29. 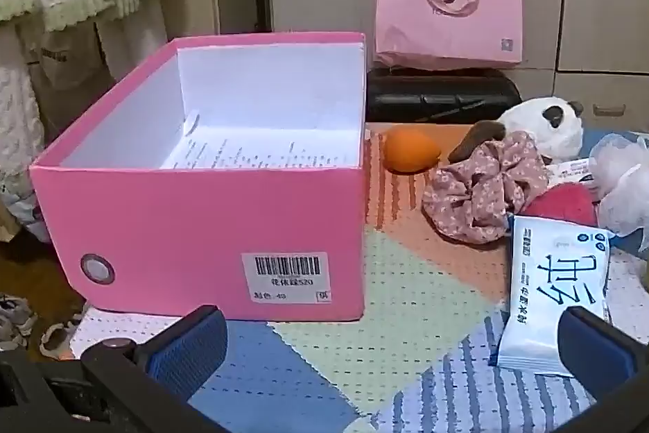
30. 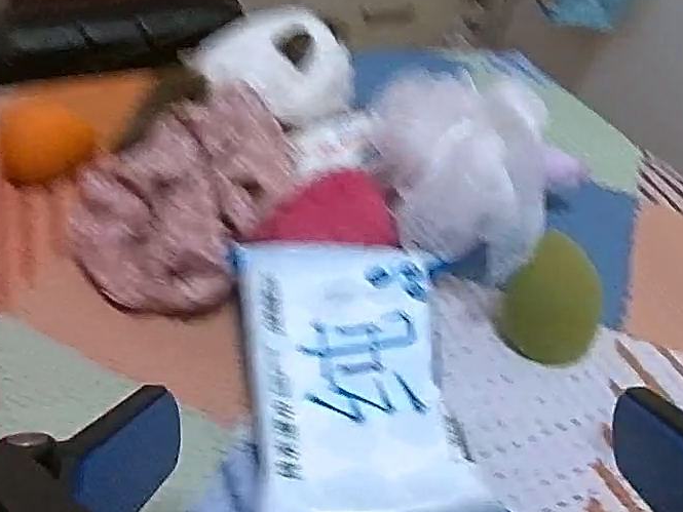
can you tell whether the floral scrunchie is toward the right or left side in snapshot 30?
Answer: left
